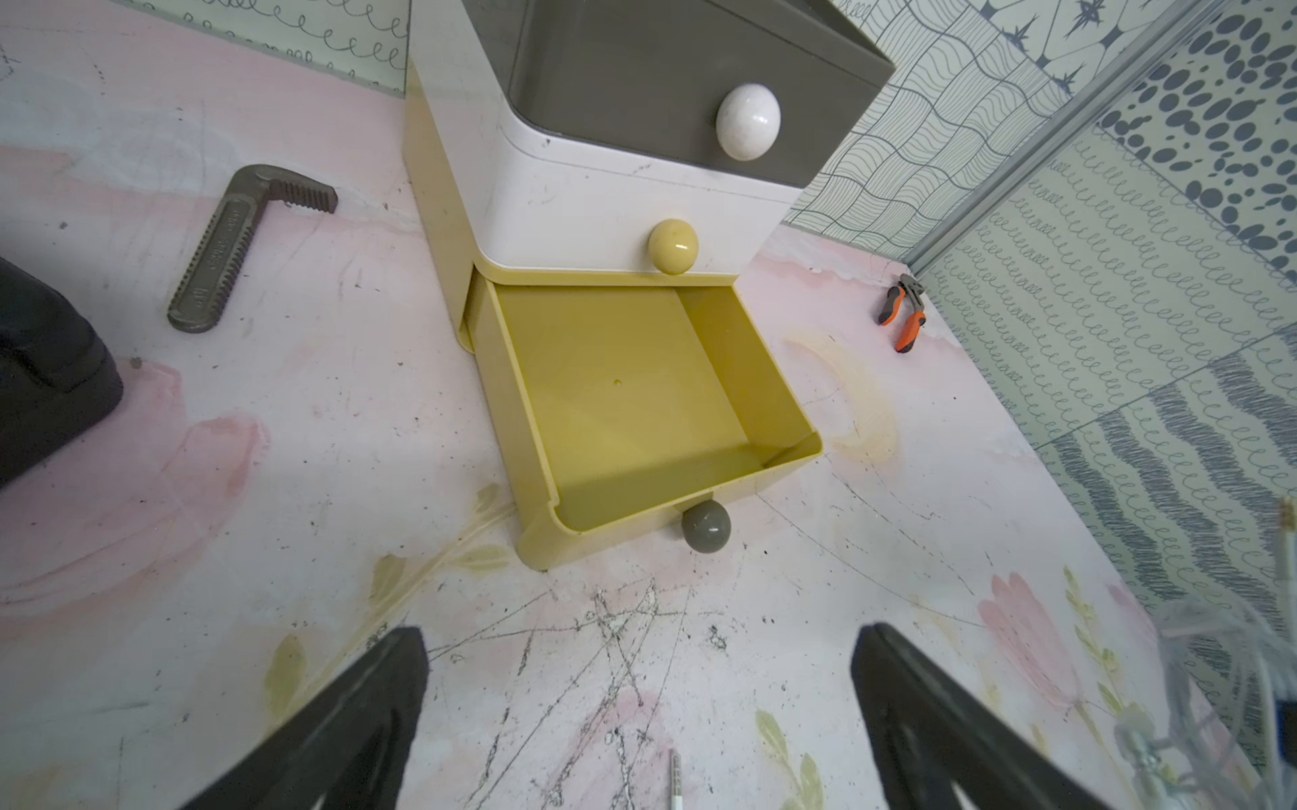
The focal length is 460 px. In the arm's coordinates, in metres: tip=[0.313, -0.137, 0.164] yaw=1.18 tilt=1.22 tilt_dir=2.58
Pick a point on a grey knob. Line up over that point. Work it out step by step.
Grey knob: pixel (704, 521)
Where the gripper would land: (502, 735)
Offset right in the picture ≈ 0.087 m
Offset up in the picture ≈ 0.093 m
Picture right, in the arm's axes = (cos(yaw), sin(yaw)) = (cos(1.18), sin(1.18)) = (0.381, 0.925)
Picture up, in the arm's axes = (-sin(yaw), cos(yaw)) = (-0.925, 0.381)
Move = offset right × picture right + offset up × picture up = 0.087 × (0.381, 0.925) + 0.093 × (-0.925, 0.381) = (-0.053, 0.116) m
Target = tip + move = (0.313, -0.137) + (-0.053, 0.116) = (0.260, -0.021) m
Distance to move = √((-0.053)² + 0.116²) = 0.128 m
Lined up before the move (within 0.02 m)? 0.128 ≥ 0.02, so no
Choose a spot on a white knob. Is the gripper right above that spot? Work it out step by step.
White knob: pixel (750, 108)
Where the gripper would land: (502, 735)
Offset right in the picture ≈ 0.032 m
Offset up in the picture ≈ 0.195 m
Picture right, in the arm's axes = (cos(yaw), sin(yaw)) = (cos(1.18), sin(1.18)) = (0.381, 0.925)
Picture up, in the arm's axes = (-sin(yaw), cos(yaw)) = (-0.925, 0.381)
Move = offset right × picture right + offset up × picture up = 0.032 × (0.381, 0.925) + 0.195 × (-0.925, 0.381) = (-0.168, 0.104) m
Target = tip + move = (0.313, -0.137) + (-0.168, 0.104) = (0.145, -0.033) m
Distance to move = √((-0.168)² + 0.104²) = 0.198 m
Lined up (within 0.02 m)? 0.198 ≥ 0.02, so no
